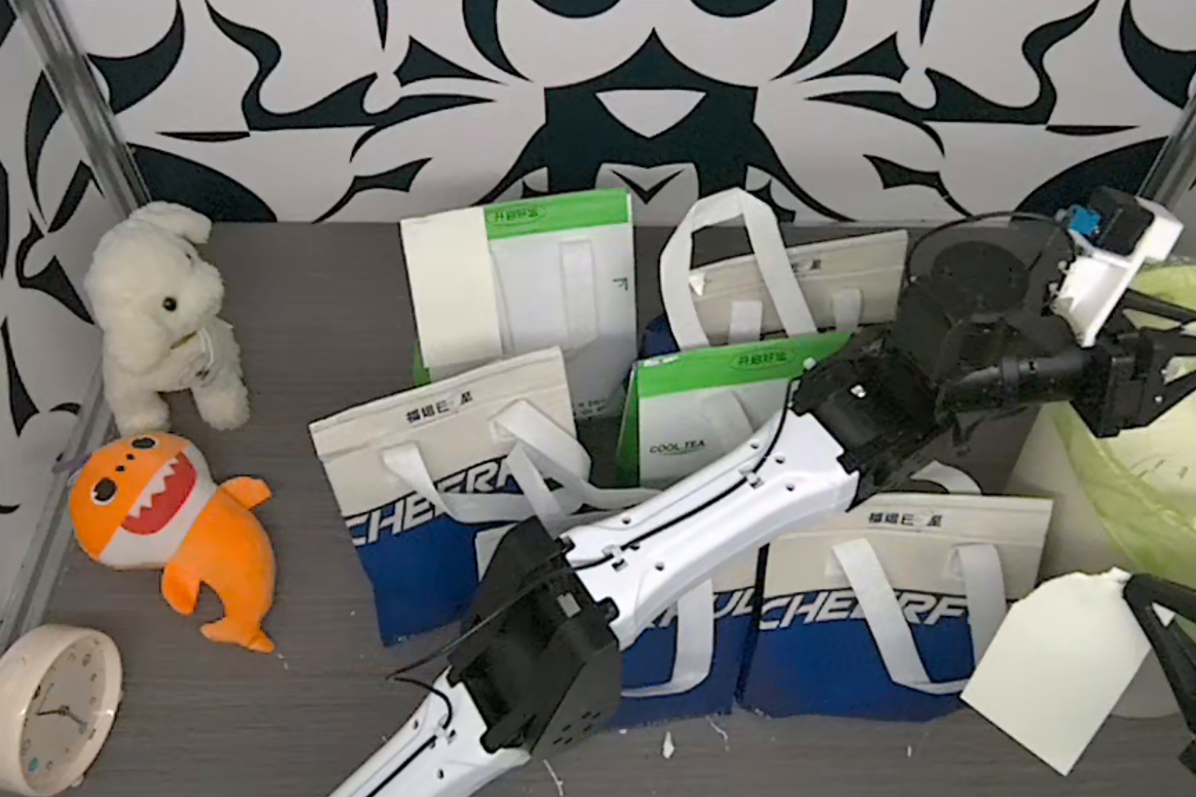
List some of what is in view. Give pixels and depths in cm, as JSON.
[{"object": "white receipt on back bag", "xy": [449, 256], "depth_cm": 90.1}, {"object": "white plush rabbit toy", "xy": [152, 295], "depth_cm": 92.5}, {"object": "orange plush monster toy", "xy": [140, 501], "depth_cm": 90.4}]
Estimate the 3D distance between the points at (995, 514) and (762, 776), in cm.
30.3
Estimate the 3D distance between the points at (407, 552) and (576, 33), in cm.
57.4
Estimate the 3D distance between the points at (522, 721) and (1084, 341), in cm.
41.9
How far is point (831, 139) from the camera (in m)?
1.199
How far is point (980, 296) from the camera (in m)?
0.609
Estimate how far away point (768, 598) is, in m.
0.752
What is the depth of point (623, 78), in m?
1.146
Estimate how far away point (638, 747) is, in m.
0.859
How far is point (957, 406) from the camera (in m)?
0.677
